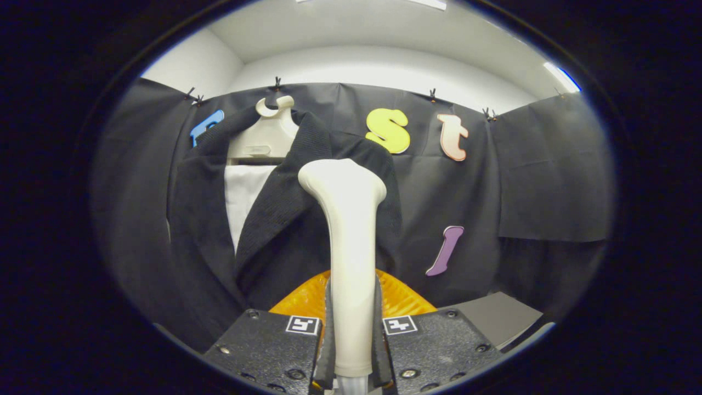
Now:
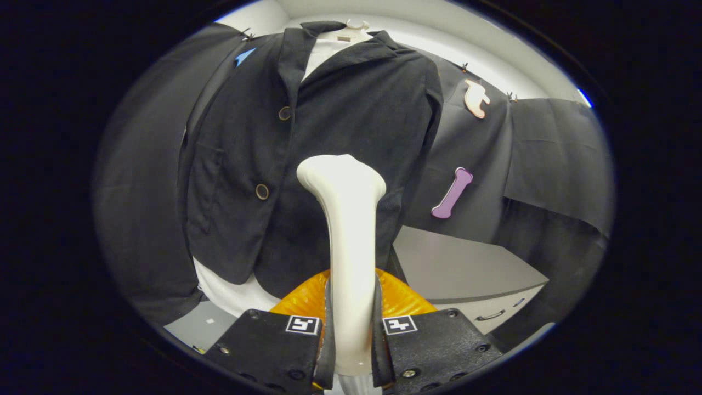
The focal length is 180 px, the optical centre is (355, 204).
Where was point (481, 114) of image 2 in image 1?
[462, 155]
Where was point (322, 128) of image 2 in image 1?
hidden
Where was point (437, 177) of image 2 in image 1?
[426, 244]
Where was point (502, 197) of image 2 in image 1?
[497, 238]
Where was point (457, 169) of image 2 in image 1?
[446, 229]
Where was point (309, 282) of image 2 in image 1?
on the gripper
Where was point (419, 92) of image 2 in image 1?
hidden
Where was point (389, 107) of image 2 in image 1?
hidden
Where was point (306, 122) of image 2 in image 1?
hidden
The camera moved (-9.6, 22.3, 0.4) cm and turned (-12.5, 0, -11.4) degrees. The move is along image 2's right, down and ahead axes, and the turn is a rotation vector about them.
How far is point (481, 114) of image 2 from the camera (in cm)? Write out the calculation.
Same point in image 1: (462, 155)
Lens distortion: too large to triangulate
Depth ≈ 62.8 cm
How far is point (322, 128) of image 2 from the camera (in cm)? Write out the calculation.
Same point in image 1: hidden, so can't triangulate
Depth ≈ 21.3 cm
